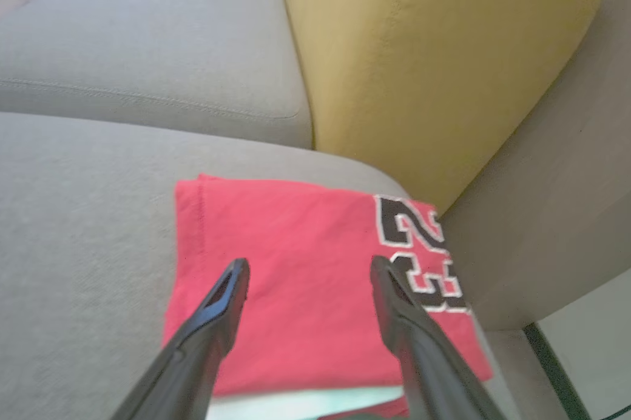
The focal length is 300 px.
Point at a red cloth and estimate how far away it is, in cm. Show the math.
Position in the image: (307, 234)
Edges: (308, 389), (321, 187)
Size in the image = sqrt((321 - 308)**2 + (389 - 187)**2) = 202 px
Actual size ~ 13.7 cm
Distance = focal length * actual size / size in the image = 300 * 13.7 / 202 = 20.3 cm
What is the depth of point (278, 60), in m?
0.603
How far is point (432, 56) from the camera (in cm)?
36.9
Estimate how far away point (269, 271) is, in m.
0.186
